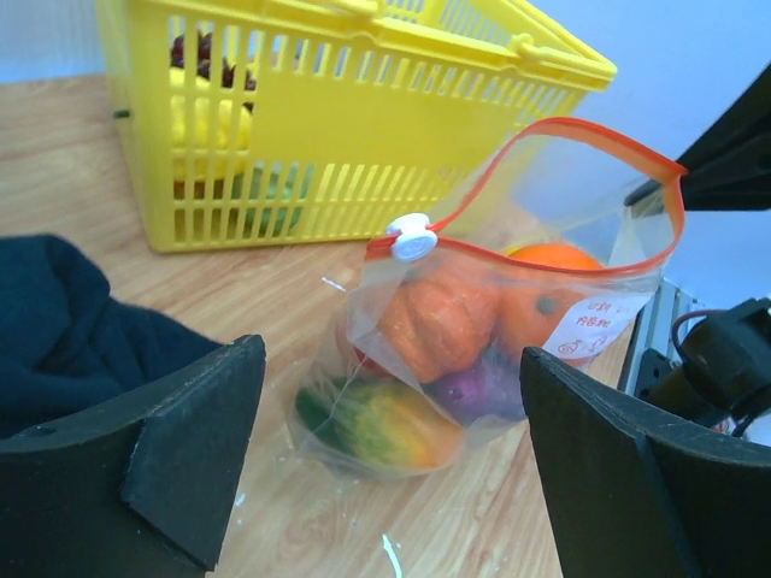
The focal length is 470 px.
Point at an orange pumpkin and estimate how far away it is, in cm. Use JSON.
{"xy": [437, 322], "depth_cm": 21.6}
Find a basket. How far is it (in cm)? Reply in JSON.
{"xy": [376, 102], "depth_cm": 36.4}
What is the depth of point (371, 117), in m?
0.373
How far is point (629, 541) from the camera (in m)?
0.079
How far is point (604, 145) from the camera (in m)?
0.250
